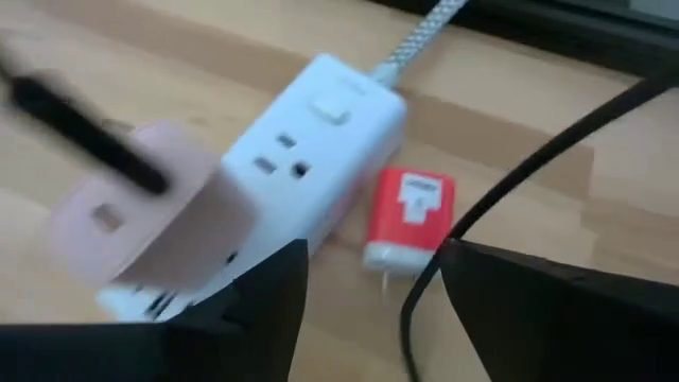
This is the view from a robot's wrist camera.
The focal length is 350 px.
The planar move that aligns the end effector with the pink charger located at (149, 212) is 2.3 in to the left and 0.9 in up.
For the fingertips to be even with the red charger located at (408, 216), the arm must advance 1.5 in.
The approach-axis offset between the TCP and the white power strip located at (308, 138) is 1.5 in.
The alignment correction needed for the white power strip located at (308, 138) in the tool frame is 0.9 in to the left and 1.1 in up.
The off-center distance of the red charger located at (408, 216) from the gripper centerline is 0.7 in to the right.
